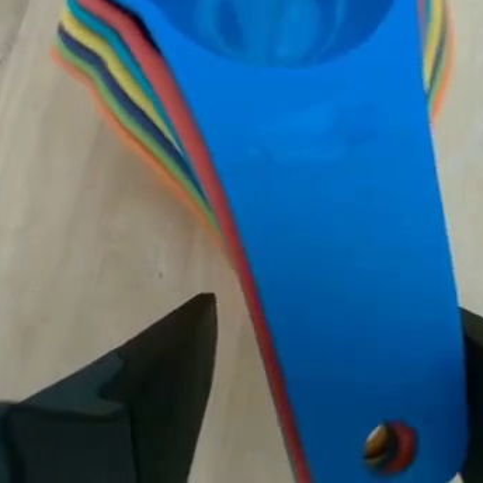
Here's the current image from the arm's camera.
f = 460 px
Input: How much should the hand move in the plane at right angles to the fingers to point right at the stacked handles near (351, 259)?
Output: Right by 0.3 centimeters; up by 2.6 centimeters.
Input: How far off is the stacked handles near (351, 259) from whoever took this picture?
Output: About 7.3 centimeters.
